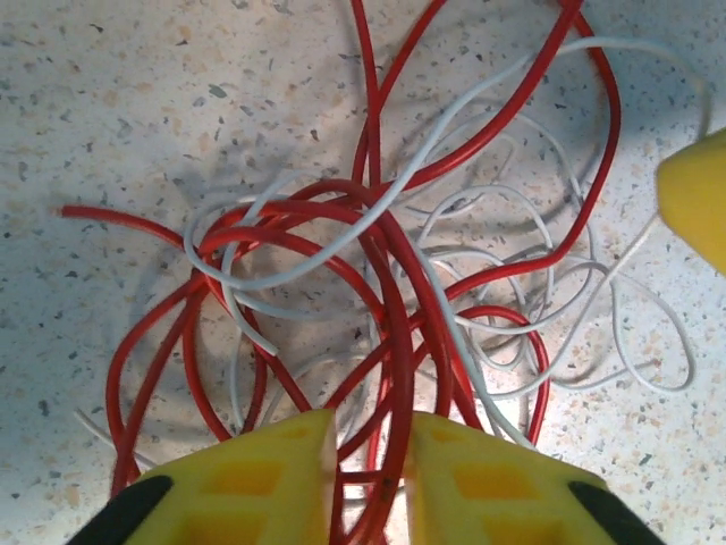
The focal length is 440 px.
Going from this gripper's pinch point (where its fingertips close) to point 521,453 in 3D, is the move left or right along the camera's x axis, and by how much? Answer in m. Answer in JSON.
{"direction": "right", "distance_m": 0.024}

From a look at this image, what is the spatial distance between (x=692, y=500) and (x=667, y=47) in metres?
0.162

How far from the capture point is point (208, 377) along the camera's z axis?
0.405 feet

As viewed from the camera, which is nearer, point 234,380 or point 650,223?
point 234,380

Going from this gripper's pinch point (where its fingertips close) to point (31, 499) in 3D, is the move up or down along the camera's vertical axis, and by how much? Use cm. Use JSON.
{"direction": "down", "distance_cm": 2.5}

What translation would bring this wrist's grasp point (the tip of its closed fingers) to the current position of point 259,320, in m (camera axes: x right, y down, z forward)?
(-0.031, -0.020, 0.033)

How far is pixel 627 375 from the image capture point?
152 millimetres

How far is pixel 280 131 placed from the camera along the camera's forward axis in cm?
12.8

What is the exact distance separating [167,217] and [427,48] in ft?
0.306

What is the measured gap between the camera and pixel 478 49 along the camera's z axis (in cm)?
14.0

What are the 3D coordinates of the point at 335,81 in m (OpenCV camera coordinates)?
(-0.008, -0.057, 0.131)

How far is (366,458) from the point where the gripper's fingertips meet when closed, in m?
0.044

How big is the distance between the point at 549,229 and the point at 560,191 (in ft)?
0.045

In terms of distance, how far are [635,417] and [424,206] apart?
0.345 feet

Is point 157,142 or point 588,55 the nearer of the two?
point 157,142

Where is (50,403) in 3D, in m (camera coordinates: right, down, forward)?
(-0.082, 0.035, 0.115)

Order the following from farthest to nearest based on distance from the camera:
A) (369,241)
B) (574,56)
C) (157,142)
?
(574,56), (157,142), (369,241)

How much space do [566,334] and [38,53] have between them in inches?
6.89

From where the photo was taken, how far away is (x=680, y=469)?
0.156 m

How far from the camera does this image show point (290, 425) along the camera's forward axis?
0.267 ft

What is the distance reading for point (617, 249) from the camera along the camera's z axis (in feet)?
0.496

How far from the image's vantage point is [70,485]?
0.116 metres

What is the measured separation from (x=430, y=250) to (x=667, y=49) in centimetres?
11.5

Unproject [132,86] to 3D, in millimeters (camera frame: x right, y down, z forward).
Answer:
(-63, -50, 119)

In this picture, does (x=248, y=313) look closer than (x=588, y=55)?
Yes

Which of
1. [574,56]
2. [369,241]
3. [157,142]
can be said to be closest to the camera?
[369,241]

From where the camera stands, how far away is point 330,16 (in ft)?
0.428
